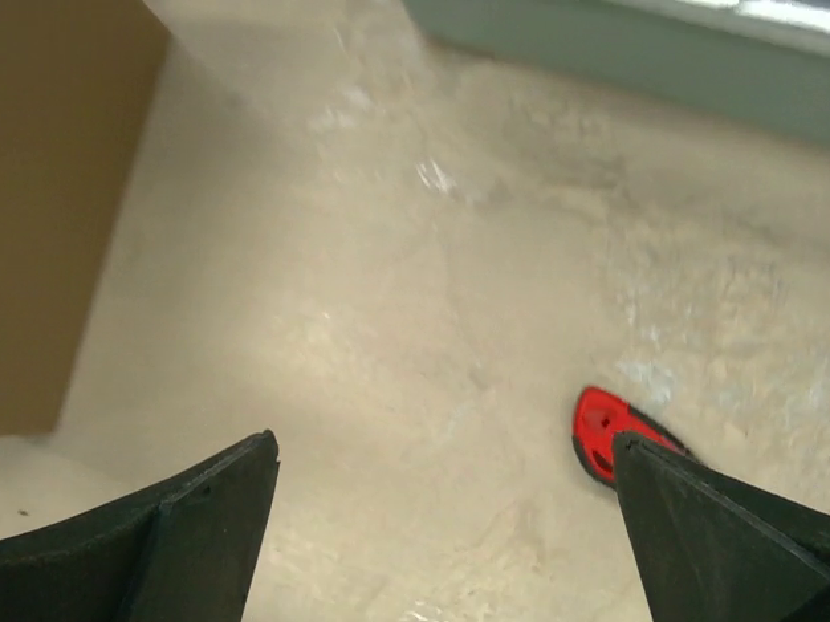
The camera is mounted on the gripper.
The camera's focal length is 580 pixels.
If I slice the image with a vertical cut through the gripper, which piece, left or right, would not contain the red-and-black utility knife @ (607, 417)?
[A] left [B] right
[A]
Looking at a transparency of this image from its reverse side, is the red-and-black utility knife @ (607, 417) to the right or left?
[A] left [B] right
[A]
